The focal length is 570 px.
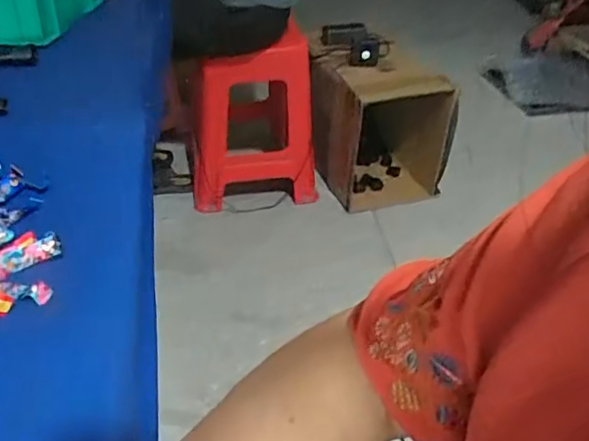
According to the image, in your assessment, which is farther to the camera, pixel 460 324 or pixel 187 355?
pixel 187 355

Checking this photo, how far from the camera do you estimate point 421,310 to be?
344mm

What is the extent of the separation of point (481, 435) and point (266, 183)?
5.318 feet

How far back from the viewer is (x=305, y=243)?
1.759 meters

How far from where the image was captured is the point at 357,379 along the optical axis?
0.382 metres

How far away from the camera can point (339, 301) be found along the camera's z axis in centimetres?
164.3

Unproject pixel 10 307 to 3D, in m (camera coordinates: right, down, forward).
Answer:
(-0.259, 0.079, 0.485)

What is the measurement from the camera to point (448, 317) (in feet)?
1.067

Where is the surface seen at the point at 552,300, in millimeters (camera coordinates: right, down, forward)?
(107, 35, 266)

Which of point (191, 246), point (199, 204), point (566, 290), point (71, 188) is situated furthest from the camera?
point (199, 204)

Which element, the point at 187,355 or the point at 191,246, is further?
the point at 191,246

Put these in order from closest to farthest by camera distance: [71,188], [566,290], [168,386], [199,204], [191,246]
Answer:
[566,290], [168,386], [71,188], [191,246], [199,204]

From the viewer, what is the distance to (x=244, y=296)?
5.062 ft

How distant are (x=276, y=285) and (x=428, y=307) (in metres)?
1.274

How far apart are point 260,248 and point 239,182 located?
0.252m

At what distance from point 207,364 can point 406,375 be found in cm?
101.4

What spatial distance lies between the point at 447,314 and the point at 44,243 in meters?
0.393

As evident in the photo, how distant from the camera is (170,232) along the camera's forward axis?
5.300ft

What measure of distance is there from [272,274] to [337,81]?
0.660 metres

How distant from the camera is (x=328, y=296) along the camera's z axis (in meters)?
1.633

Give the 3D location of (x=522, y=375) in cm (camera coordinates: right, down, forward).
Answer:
(9.7, 6.8, 26.9)

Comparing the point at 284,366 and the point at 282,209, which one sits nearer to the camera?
the point at 284,366

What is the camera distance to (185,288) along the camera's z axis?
4.864 feet
